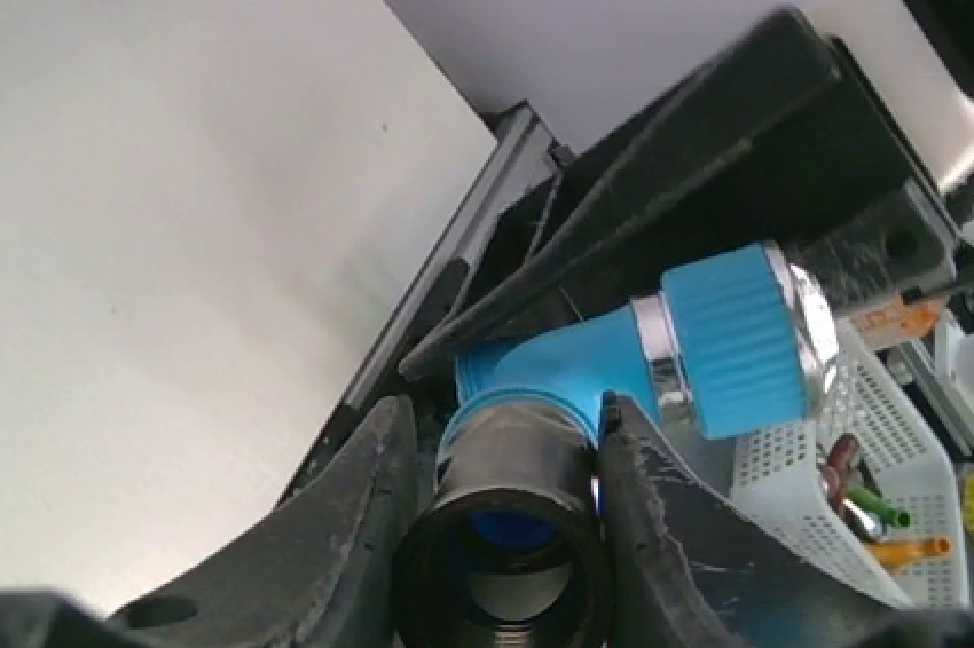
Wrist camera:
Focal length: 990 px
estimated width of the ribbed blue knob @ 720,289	1.0in
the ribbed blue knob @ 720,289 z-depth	8.9in
